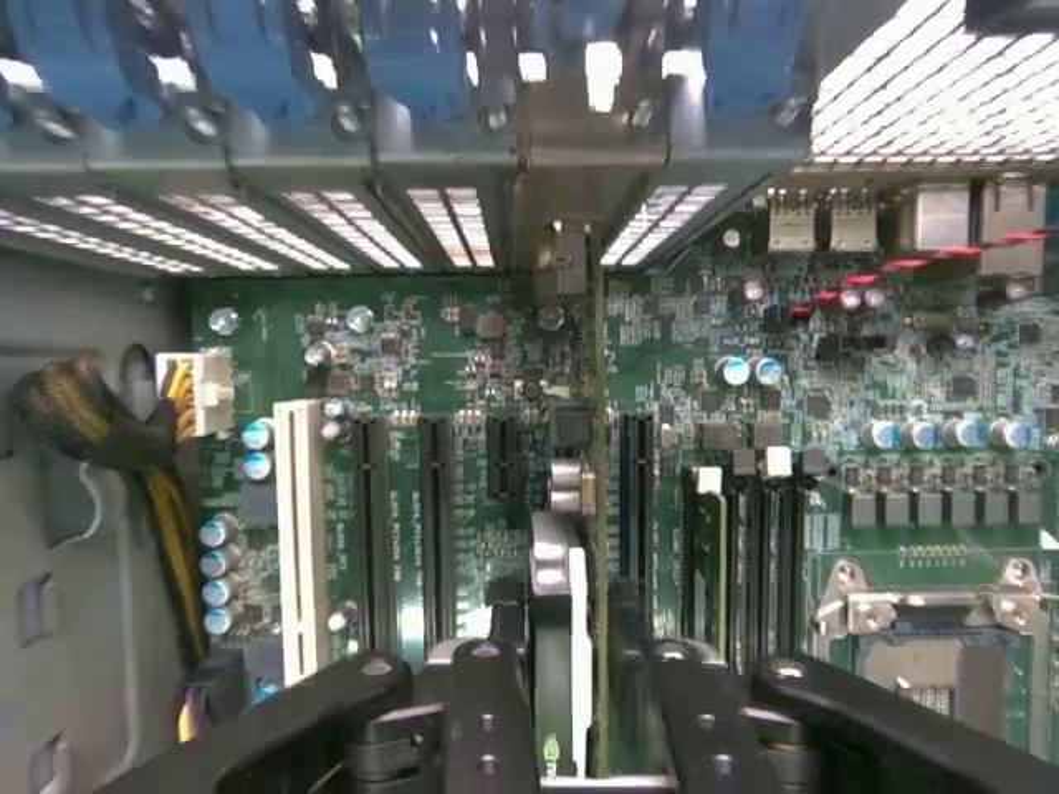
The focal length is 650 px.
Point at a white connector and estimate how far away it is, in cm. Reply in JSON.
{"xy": [210, 368], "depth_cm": 18.4}
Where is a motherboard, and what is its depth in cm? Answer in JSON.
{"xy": [833, 442], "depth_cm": 20.2}
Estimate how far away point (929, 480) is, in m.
0.203
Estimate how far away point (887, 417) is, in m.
0.202
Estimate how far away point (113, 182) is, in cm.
9.6
